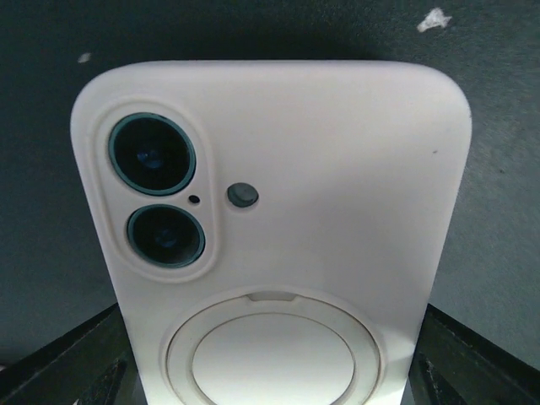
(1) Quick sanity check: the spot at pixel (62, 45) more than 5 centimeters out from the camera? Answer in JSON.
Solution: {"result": true}
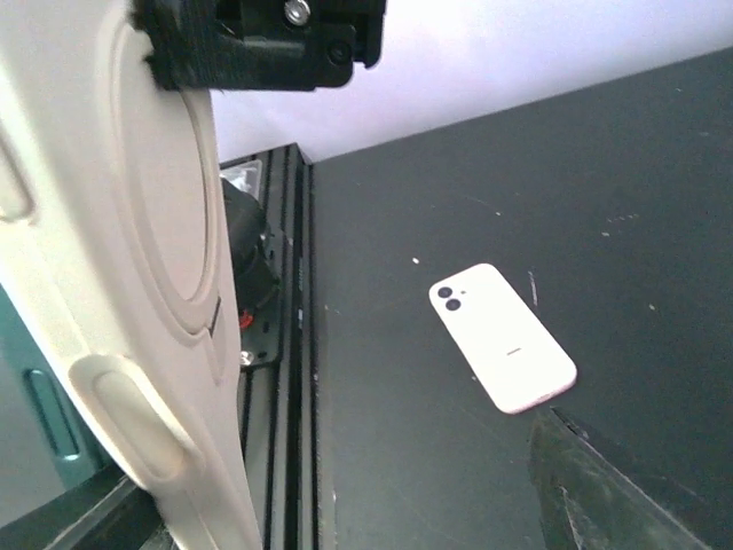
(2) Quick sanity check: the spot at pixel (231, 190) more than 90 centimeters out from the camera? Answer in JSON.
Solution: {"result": false}
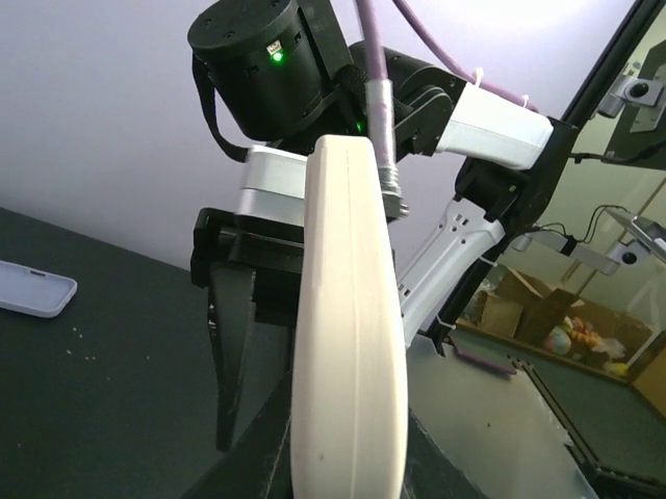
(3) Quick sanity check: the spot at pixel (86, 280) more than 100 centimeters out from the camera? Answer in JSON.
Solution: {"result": false}
